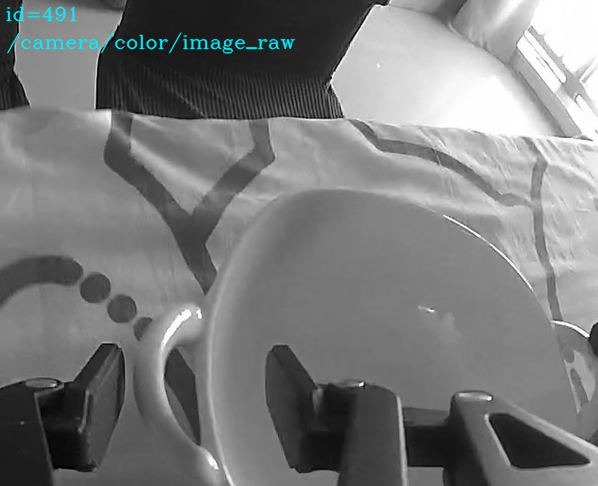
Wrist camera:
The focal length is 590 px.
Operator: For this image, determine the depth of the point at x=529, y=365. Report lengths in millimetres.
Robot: 201
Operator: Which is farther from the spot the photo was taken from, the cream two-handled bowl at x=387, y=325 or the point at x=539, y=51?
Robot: point at x=539, y=51
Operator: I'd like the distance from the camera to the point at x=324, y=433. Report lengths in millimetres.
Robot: 95
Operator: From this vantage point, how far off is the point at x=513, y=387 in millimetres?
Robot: 201
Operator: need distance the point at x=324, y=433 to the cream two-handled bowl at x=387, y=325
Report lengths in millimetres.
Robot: 95
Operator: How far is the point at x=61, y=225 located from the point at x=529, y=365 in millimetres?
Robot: 193
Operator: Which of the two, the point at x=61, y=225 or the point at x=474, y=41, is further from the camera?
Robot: point at x=474, y=41
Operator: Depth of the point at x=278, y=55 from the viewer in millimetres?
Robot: 880
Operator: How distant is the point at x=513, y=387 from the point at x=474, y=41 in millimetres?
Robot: 2664
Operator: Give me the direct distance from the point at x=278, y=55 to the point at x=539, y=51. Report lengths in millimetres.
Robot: 2222
